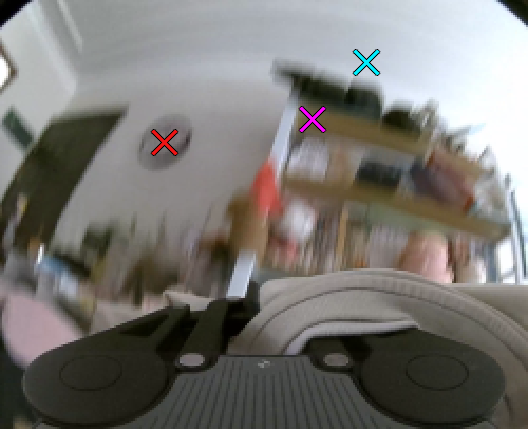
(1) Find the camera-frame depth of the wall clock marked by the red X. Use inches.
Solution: 50.5 in.
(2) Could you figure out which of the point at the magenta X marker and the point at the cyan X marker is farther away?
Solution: The point at the cyan X marker.
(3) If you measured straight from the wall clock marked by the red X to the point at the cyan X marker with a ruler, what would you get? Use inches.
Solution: 52.9 in.
